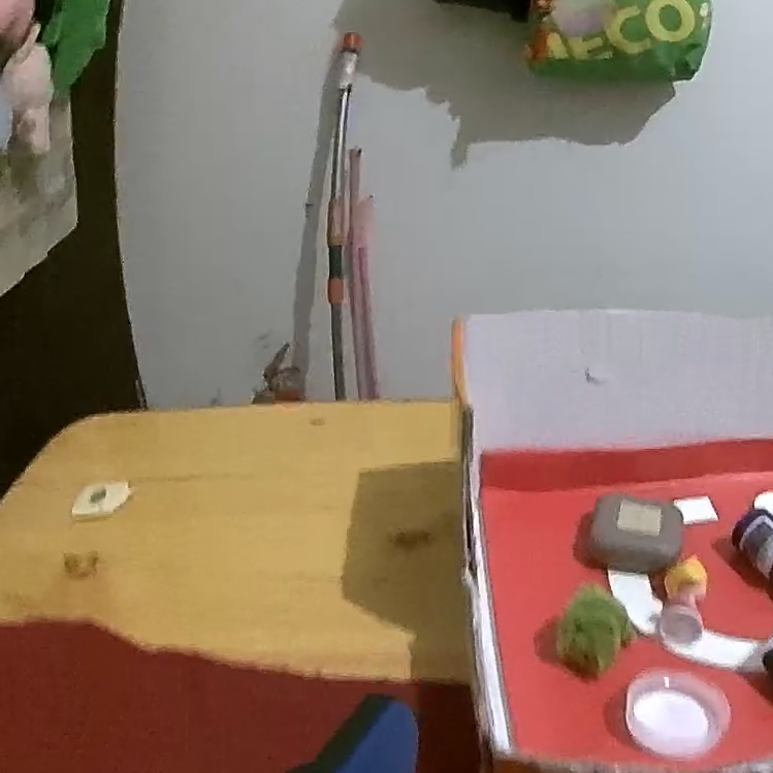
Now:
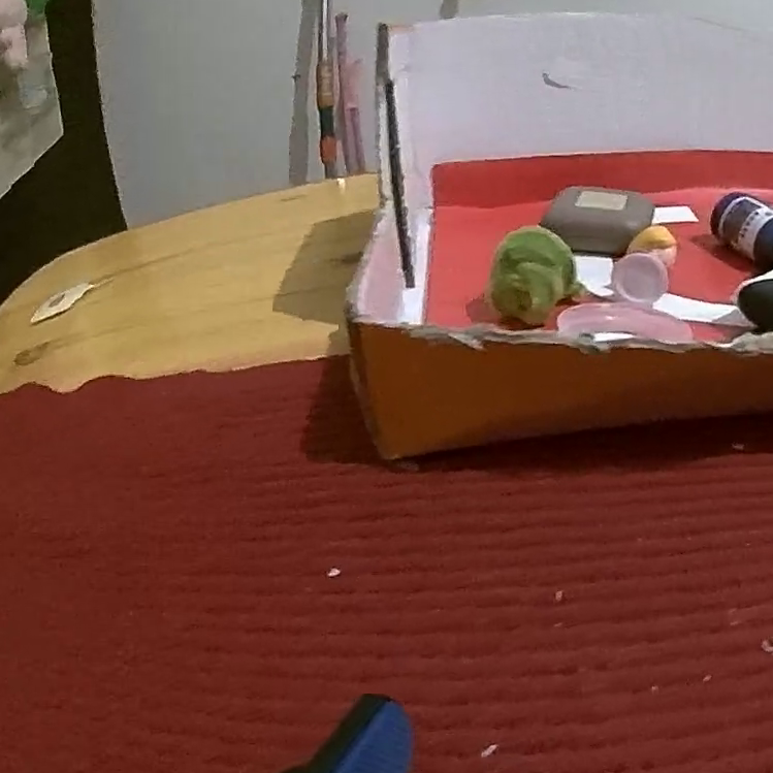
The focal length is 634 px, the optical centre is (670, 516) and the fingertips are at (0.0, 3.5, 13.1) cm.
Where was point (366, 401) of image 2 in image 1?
out of view
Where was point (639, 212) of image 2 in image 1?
[672, 534]
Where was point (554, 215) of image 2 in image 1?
[598, 533]
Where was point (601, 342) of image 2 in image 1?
out of view
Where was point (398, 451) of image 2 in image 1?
out of view
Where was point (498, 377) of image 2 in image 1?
out of view
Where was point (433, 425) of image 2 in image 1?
out of view
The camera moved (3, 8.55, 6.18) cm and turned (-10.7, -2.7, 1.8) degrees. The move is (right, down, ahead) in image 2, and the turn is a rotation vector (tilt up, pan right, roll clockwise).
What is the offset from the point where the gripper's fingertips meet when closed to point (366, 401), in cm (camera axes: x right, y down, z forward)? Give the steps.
Match in image 1: out of view, so can't triangulate
Depth ≈ 15.2 cm
Right of the camera ≈ -8.0 cm
Down from the camera ≈ -3.0 cm
Offset = (right, down, depth) - fingertips = (-8.0, -3.0, 15.2) - (0.0, 3.5, 13.1) = (-8.0, -6.5, 2.1) cm
Would the fingertips close on that exact spot? no
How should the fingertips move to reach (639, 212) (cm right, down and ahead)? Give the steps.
Match in image 1: (672, 534)
Lens distortion: too large to triangulate
Depth ≈ 26.3 cm
Right of the camera ≈ -1.4 cm
Down from the camera ≈ -13.8 cm
Offset = (right, down, depth) - fingertips = (-1.4, -13.8, 26.3) - (0.0, 3.5, 13.1) = (-1.4, -17.3, 13.2) cm
Would the fingertips close on that exact spot? no
